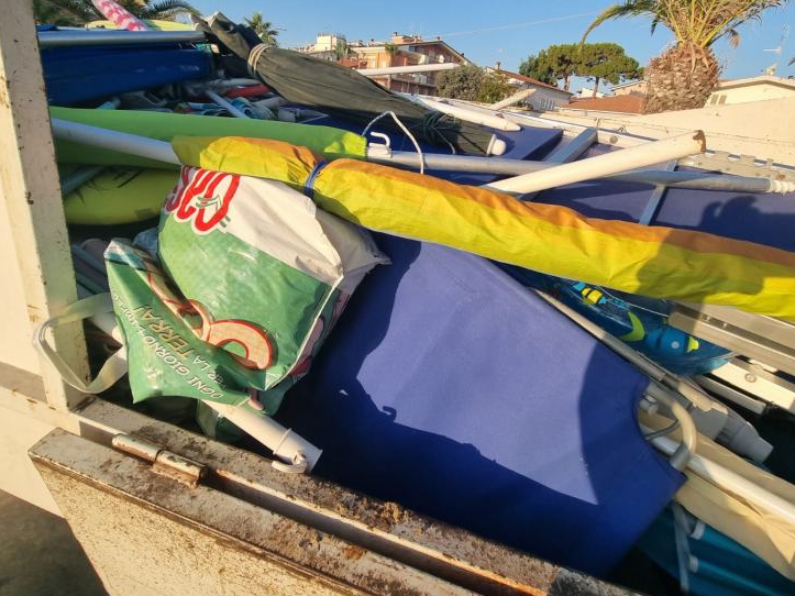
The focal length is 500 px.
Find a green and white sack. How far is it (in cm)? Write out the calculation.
Pixel: (233, 290)
Edges: (130, 359), (341, 220)
Size in pixels = sqrt((341 - 130)^2 + (359 - 220)^2) = 253 px
True size ≈ 42.4 cm
Depth = focal length * true size / size in pixels = 500 * 42.4 / 253 = 83.8 cm
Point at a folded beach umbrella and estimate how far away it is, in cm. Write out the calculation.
Pixel: (190, 127)
Edges: (58, 138), (366, 140)
Size in pixels = sqrt((366 - 58)^2 + (140 - 138)^2) = 308 px
True size ≈ 66.8 cm
Depth = focal length * true size / size in pixels = 500 * 66.8 / 308 = 108.4 cm
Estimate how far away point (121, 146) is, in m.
0.981
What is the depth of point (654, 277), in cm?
76.8
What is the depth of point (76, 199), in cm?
100.3
